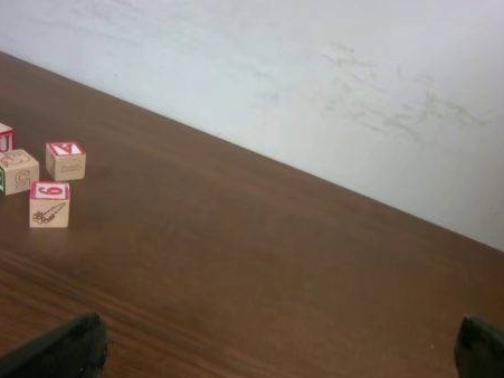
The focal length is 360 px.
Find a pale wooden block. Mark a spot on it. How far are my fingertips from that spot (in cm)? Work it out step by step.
Where the fingertips would meet: pixel (278, 333), depth: about 9.5 cm
Pale wooden block: pixel (12, 163), depth: about 33.4 cm
Ahead = object depth - fingertip depth = 33.4 - 9.5 = 23.9 cm
Right of the fingertips: about -24.8 cm
Down from the fingertips: about -6.9 cm
Total distance = sqrt(ahead^2 + right^2 + down^2) = sqrt(23.9^2 + (-24.8)^2 + (-6.9)^2) = 35.1 cm
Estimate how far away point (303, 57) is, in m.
0.544
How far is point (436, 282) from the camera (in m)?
0.477
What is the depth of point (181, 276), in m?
0.332
